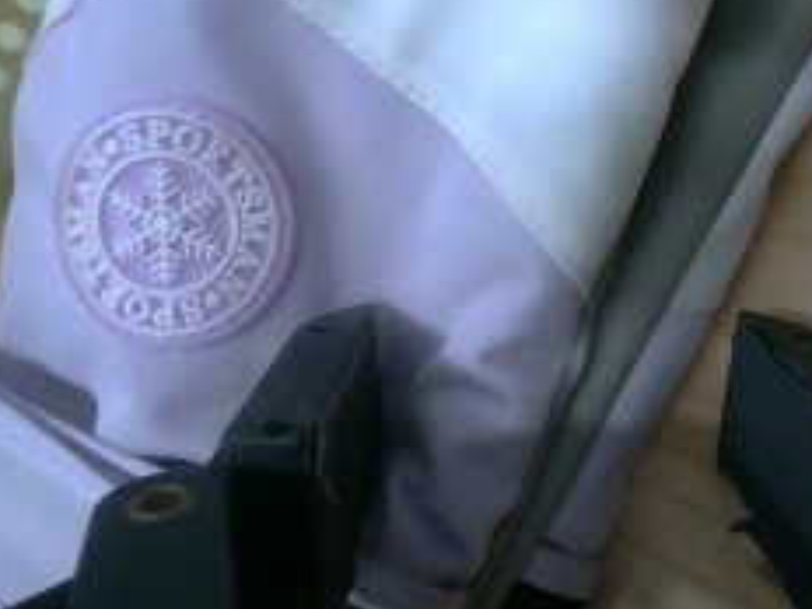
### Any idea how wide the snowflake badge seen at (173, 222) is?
~3.0cm

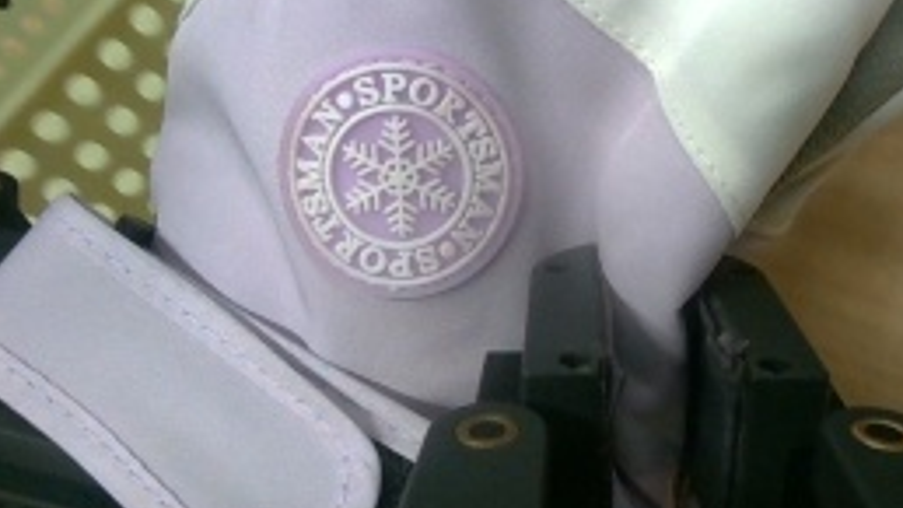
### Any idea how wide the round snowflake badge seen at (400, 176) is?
~2.8cm

